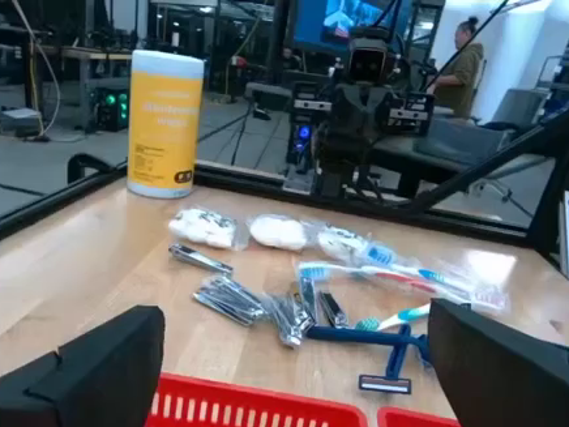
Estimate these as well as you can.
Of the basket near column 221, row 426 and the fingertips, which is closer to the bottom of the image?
the basket near column 221, row 426
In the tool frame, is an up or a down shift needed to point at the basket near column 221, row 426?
down
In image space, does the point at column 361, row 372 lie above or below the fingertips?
below
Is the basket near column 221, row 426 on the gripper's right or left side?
left
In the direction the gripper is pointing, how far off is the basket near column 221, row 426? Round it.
10 centimeters
